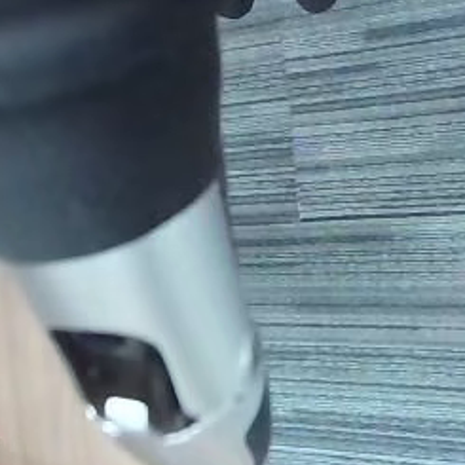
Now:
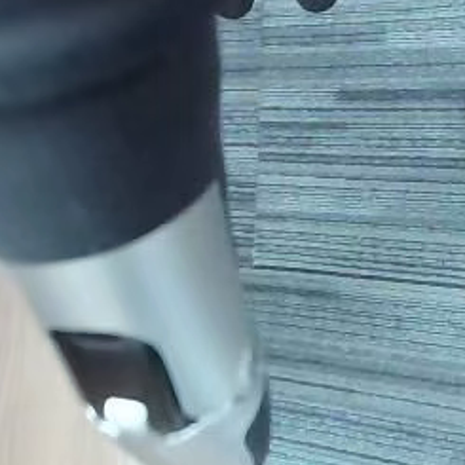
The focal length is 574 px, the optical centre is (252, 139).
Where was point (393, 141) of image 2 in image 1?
[429, 74]
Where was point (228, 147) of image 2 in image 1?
[258, 103]
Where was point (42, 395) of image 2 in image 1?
hidden
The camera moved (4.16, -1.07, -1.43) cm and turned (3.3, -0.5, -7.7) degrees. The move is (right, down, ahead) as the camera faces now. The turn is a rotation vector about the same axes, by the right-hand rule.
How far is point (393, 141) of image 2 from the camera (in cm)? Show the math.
In image 1: (429, 74)
Lens distortion: small
Without the rotation = (429, 74) rotated by (-3.3, 0.5, 7.7) degrees = (439, 132)
Disparity in x = 439 - 393 = 46 px
Pixels from centre = 439 - 252 = 187 px
Depth = (focal length · move right - pixels from centre · move ahead) / disparity = (574 · 4.16 - 187 · (-1.43)) / 46 = (2387.84 - (-267.41)) / 46 = 2655.25 / 46 = 57.7 cm
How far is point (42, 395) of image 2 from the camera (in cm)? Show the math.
In image 1: hidden, so can't triangulate
Depth ≈ 63.4 cm
